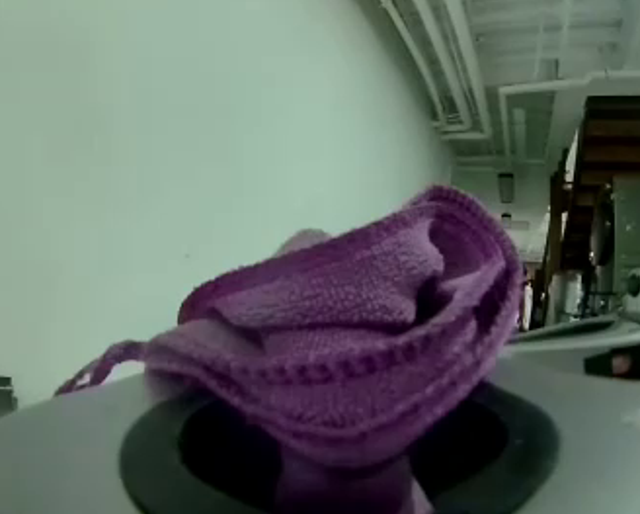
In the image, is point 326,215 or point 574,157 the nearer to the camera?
point 326,215

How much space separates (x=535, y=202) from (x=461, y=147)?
6.818 feet

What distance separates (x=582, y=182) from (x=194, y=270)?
11.062 feet

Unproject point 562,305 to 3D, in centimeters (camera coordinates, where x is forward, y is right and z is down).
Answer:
(234.0, 225.9, 55.7)

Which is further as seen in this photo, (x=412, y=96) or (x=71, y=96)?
(x=412, y=96)

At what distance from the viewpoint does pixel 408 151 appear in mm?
2041

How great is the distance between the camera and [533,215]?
4.622 metres

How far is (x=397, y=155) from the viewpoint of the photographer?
187.2 centimetres

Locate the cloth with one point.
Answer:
(354, 325)

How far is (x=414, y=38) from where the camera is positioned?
1.539 meters

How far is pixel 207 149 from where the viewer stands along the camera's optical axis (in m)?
0.796

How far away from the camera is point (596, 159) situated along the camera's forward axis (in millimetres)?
2004

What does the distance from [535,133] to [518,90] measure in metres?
1.076

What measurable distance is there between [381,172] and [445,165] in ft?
5.557

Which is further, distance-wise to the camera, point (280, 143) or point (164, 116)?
point (280, 143)

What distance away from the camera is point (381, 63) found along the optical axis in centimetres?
154.9

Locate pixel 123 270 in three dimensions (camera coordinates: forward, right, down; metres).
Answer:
(0.672, -0.489, 0.051)

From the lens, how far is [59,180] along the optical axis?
0.510 m
